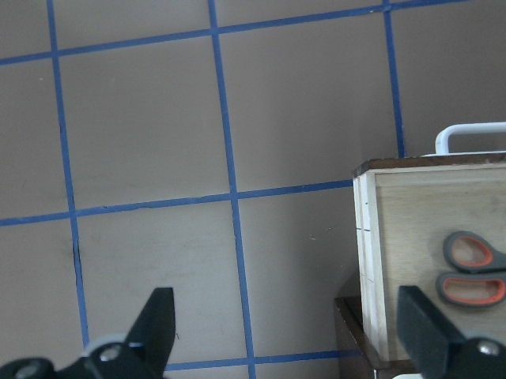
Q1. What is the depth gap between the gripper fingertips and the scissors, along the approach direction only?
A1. 21.0 cm.

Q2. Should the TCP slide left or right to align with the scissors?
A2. Right.

